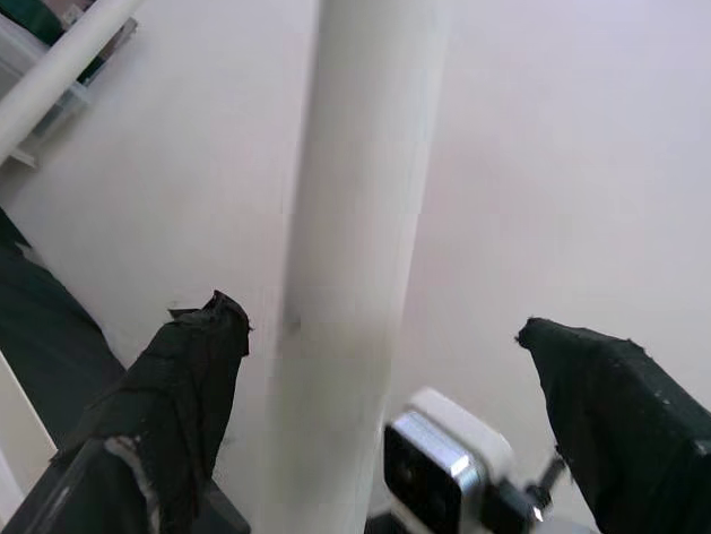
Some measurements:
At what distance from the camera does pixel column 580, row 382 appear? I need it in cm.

Around 8.4 centimetres

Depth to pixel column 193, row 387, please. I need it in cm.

Around 7.4 centimetres

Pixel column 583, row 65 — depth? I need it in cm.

Around 48.9 centimetres

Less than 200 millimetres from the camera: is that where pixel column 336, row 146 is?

Yes

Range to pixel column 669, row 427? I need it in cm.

Around 6.5 centimetres

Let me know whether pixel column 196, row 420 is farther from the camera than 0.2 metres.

No

